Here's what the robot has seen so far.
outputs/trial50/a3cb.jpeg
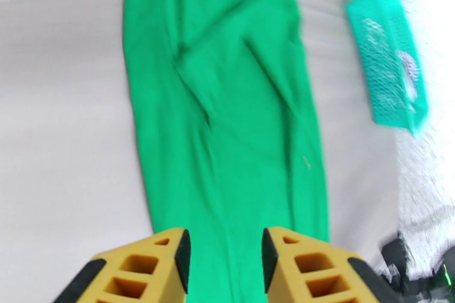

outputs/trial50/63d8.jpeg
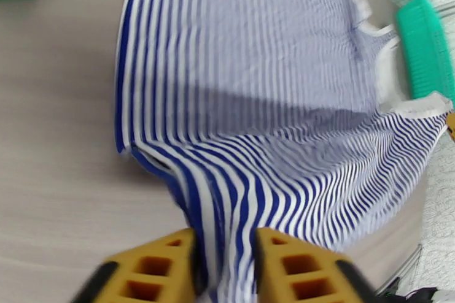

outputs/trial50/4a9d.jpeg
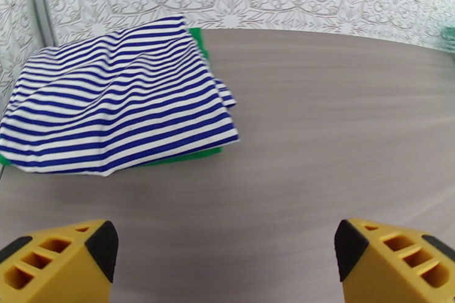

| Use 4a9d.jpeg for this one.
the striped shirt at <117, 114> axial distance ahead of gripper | 15.0 cm |
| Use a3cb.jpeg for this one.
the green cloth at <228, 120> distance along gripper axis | 19.4 cm |
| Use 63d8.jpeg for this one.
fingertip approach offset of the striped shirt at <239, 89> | 17.0 cm |
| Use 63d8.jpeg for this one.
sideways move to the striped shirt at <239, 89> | 2.0 cm to the right |
